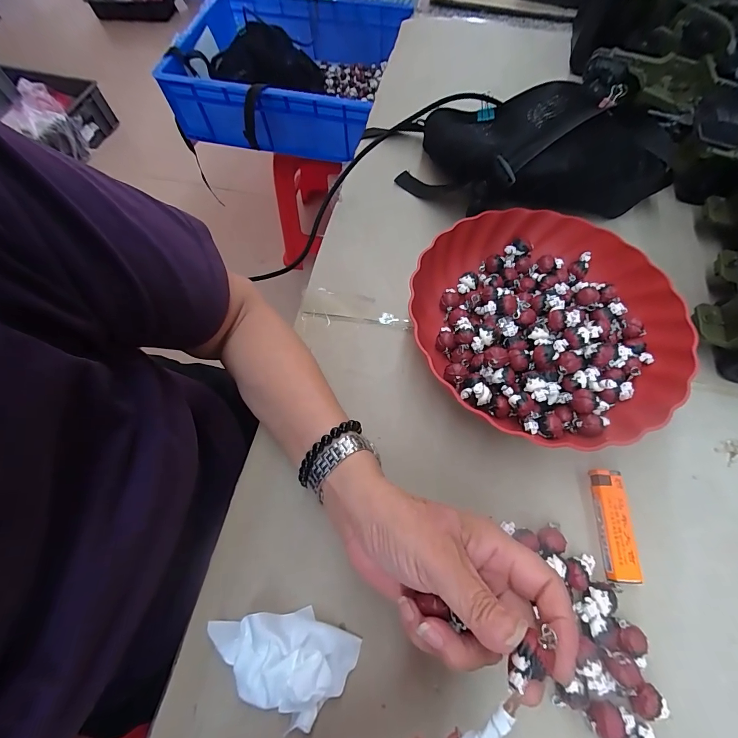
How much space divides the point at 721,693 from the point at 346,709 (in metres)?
0.264

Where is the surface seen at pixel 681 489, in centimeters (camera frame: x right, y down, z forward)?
(26.9, 10.3, 31.1)

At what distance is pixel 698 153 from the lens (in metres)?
0.394

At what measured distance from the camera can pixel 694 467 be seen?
315 mm

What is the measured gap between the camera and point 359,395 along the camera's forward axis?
0.347 meters

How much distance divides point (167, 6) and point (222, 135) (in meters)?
1.601

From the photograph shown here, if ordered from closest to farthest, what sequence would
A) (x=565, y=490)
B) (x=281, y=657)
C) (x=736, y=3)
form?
(x=281, y=657)
(x=565, y=490)
(x=736, y=3)

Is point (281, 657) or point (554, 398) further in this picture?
point (554, 398)

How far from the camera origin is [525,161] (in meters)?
0.349

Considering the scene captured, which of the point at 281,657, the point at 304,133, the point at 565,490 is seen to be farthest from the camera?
the point at 304,133

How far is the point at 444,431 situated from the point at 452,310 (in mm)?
120

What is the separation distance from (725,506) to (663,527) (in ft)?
0.188

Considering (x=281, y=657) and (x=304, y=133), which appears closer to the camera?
(x=281, y=657)

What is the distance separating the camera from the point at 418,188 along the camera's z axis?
452 millimetres

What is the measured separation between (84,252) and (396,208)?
338 millimetres

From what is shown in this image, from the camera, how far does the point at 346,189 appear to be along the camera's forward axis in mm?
443

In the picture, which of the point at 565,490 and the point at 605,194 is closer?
the point at 565,490

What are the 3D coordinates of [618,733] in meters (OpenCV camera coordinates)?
(0.160, 0.231, 0.238)

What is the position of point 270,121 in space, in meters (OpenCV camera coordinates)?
(-0.212, -0.538, 0.776)

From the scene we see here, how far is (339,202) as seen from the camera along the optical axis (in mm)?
441

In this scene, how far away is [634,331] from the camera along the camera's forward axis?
0.333m

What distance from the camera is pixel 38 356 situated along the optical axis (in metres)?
0.174

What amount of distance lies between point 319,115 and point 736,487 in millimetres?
862
